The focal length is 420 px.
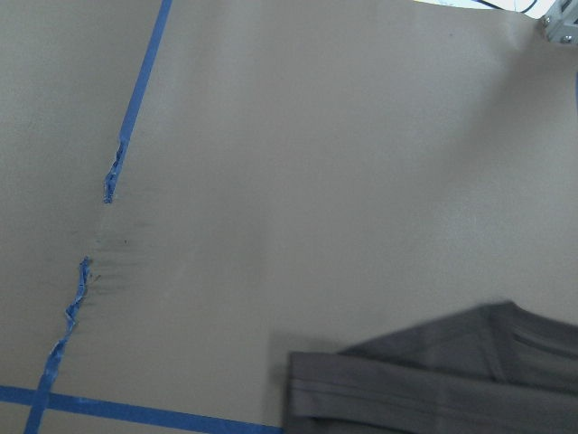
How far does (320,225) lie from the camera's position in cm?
33.2

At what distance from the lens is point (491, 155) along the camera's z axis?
0.36 meters

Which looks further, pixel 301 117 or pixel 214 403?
pixel 301 117

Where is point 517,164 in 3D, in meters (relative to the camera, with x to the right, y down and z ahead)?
(0.195, -0.047, 0.359)

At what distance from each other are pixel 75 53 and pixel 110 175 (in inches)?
5.13

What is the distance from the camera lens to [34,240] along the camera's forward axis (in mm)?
316

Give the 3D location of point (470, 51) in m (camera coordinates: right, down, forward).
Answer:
(0.172, -0.159, 0.399)

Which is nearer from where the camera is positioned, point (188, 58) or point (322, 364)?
point (322, 364)

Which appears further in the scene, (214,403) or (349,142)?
(349,142)

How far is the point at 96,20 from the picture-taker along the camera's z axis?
15.37 inches

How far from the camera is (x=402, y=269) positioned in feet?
1.06

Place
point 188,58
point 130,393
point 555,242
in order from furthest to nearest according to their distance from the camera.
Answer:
point 188,58, point 555,242, point 130,393

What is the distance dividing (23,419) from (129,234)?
140 mm

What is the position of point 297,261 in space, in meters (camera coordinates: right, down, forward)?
(0.006, 0.032, 0.321)

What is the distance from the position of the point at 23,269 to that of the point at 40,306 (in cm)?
3.2

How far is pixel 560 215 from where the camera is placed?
0.34 metres

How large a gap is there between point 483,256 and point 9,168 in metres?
0.38

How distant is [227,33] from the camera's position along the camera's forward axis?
392 millimetres

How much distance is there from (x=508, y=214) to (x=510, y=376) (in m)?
0.13

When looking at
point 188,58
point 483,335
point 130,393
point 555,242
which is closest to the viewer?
point 130,393

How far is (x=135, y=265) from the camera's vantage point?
313 mm

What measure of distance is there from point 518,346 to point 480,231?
0.09 m

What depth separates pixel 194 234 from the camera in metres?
0.32
